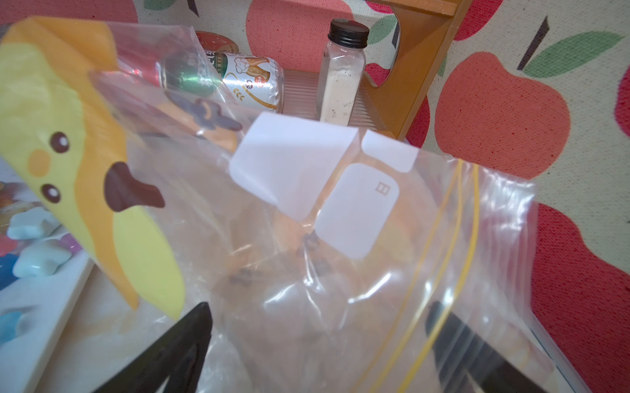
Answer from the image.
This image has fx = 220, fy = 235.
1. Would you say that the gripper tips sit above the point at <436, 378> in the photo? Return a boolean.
True.
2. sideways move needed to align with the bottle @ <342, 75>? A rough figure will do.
Right: 3 centimetres.
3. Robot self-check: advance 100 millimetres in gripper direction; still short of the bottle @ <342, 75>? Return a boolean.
True
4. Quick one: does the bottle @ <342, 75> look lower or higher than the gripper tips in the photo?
Higher.
